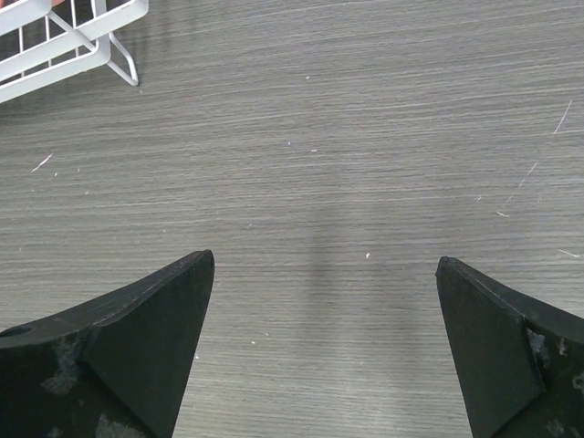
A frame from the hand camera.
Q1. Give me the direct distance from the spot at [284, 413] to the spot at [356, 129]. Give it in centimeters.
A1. About 21.1 cm, straight-line.

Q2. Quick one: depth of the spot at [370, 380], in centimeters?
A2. About 25.7 cm from the camera.

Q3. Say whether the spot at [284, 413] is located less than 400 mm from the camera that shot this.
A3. Yes.

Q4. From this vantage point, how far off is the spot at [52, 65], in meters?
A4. Looks like 0.343 m.

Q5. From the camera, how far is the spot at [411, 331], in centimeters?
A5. Estimated at 25.6 cm.

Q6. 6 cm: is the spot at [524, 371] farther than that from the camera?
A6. Yes.

